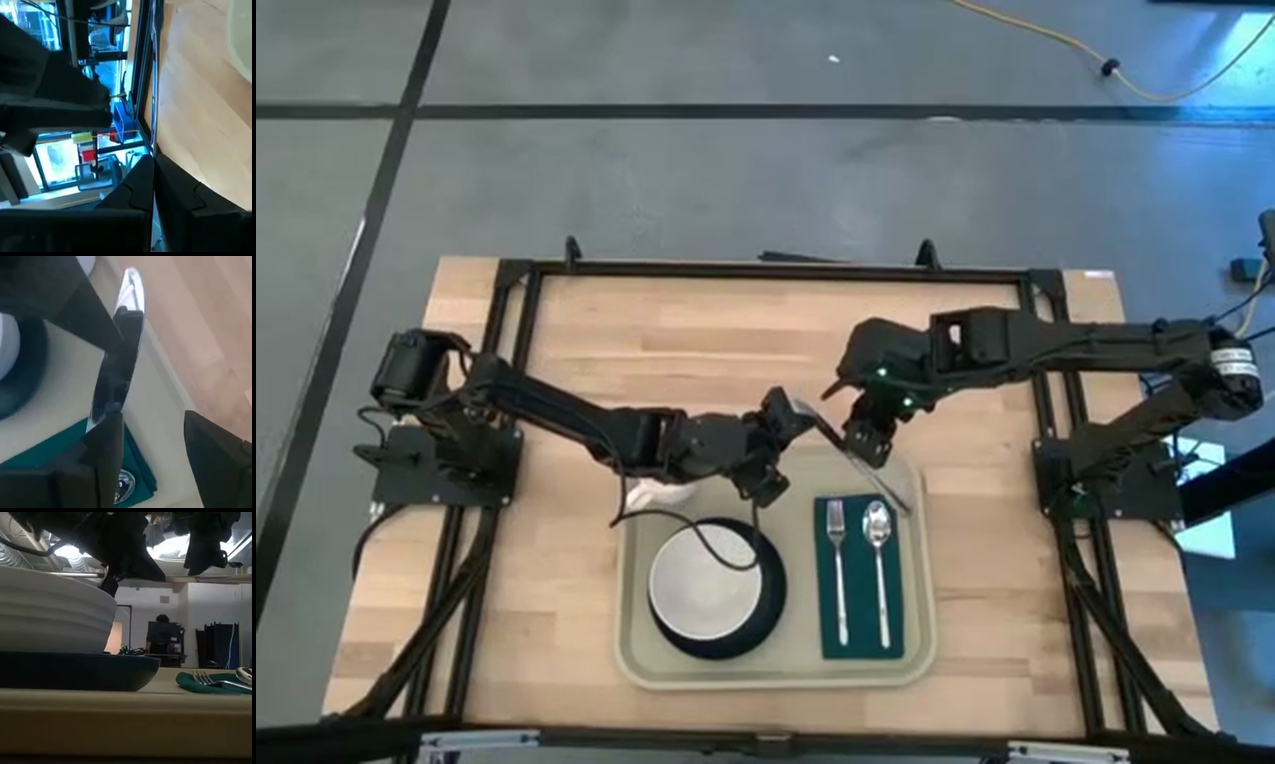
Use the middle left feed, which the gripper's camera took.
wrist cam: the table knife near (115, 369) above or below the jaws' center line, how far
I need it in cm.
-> 1.7 cm up.
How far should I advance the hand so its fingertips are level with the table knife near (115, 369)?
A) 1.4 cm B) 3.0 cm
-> B
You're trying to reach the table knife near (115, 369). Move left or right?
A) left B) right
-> A
